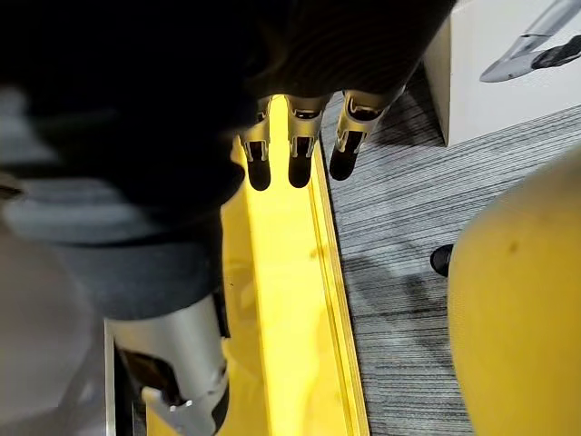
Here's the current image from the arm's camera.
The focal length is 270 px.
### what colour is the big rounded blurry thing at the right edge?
it's yellow.

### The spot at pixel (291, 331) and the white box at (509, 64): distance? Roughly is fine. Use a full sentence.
In the real scene, the spot at pixel (291, 331) and the white box at (509, 64) are separated by 459 mm, point to point.

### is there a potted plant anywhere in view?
no, there's no potted plant in view.

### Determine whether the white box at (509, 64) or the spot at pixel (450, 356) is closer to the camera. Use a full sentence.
Of the white box at (509, 64) and the spot at pixel (450, 356), the shallower in depth is the white box at (509, 64).

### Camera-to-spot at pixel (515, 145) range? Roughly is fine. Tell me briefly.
The spot at pixel (515, 145) sits 467 mm from the camera.

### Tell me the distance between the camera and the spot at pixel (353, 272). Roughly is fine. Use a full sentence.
The camera sees the spot at pixel (353, 272) at a depth of 602 mm.

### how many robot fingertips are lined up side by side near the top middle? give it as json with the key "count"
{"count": 3}

